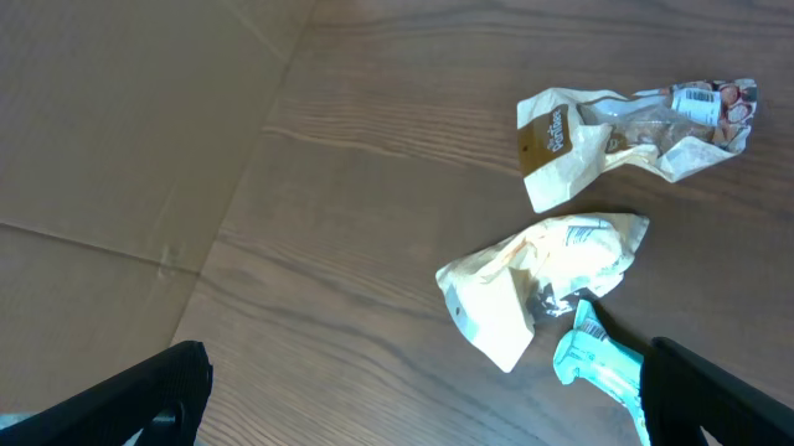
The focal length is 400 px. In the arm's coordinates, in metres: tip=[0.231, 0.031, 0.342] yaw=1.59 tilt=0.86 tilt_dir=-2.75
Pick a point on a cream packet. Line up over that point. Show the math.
Cream packet: pixel (671, 129)
Going straight down, the gripper lands at: (533, 364)
Gap right in the picture ≈ 0.147 m
Gap up in the picture ≈ 0.207 m
Picture right, in the arm's axes = (cos(yaw), sin(yaw)) = (cos(1.59), sin(1.59)) = (-0.019, 1.000)
Picture up, in the arm's axes = (-sin(yaw), cos(yaw)) = (-1.000, -0.019)
Move = gap right × picture right + gap up × picture up = 0.147 × (-0.019, 1.000) + 0.207 × (-1.000, -0.019) = (-0.210, 0.143) m
Target = tip + move = (0.231, 0.031) + (-0.210, 0.143) = (0.021, 0.174) m
Length of the move = √((-0.210)² + 0.143²) = 0.254 m
Already lined up (within 0.02 m)? 0.254 ≥ 0.02, so no
